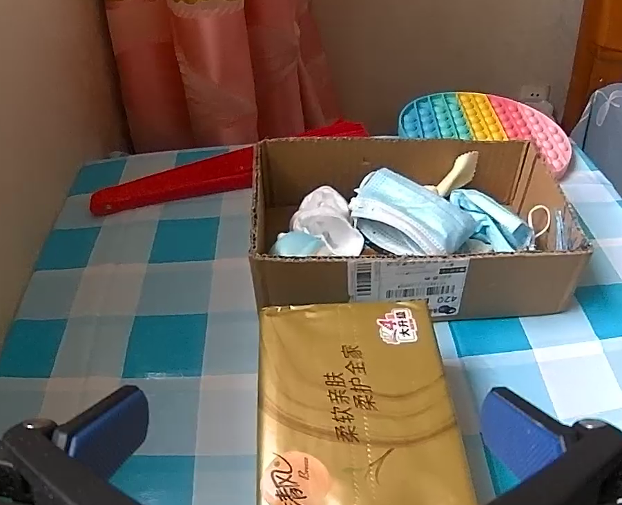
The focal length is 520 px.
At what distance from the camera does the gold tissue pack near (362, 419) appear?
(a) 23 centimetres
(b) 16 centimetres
(a) 23 centimetres
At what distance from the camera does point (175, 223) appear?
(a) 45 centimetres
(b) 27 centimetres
(a) 45 centimetres
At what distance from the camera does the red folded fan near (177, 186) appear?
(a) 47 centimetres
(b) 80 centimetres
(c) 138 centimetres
(a) 47 centimetres
